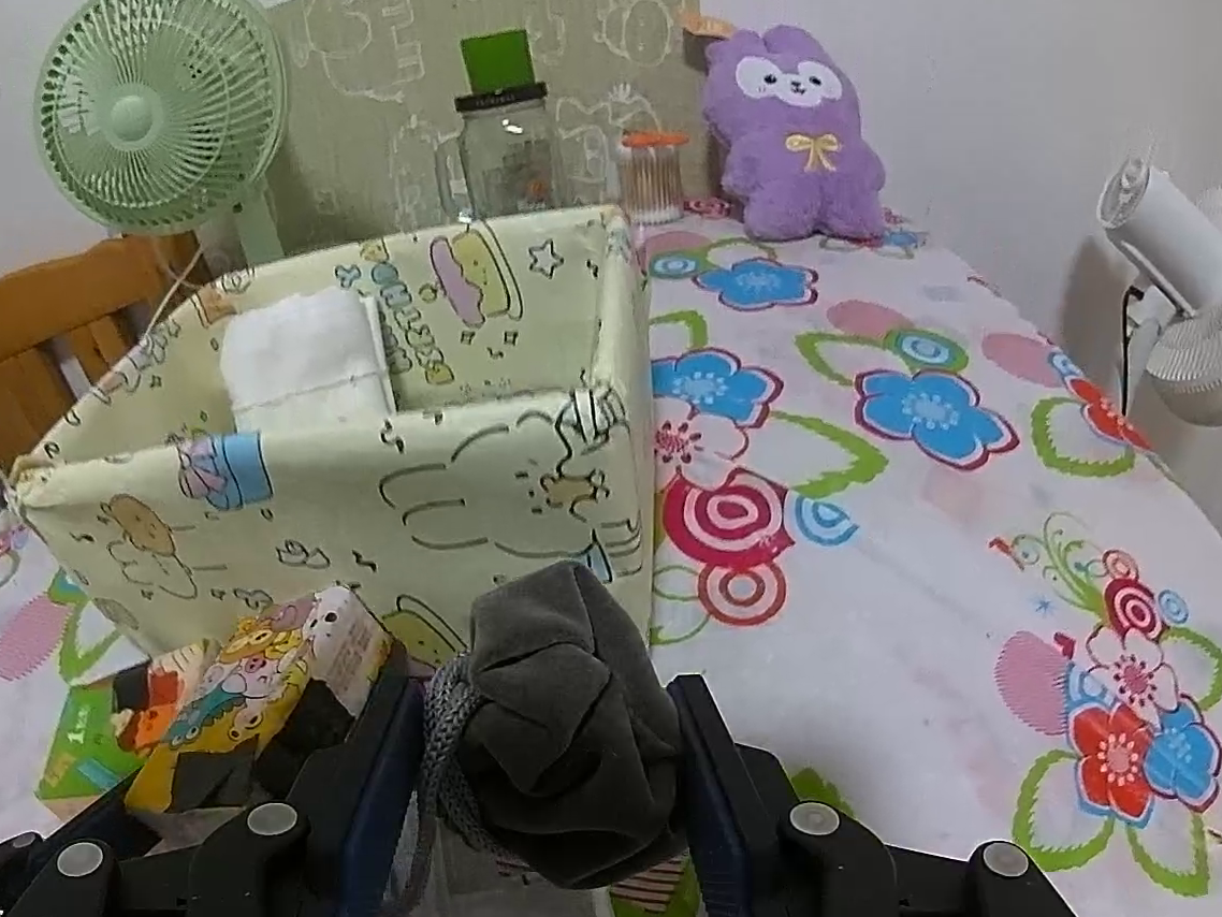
If only a small saucer is free to put one down on, which would fit on it less easily, the grey cloth at (x=567, y=756) or the purple plush rabbit?
A: the grey cloth B: the purple plush rabbit
B

At the same distance, could all of the purple plush rabbit be captured in a frame sized to just contain the grey cloth at (x=567, y=756)?
A: yes B: no
B

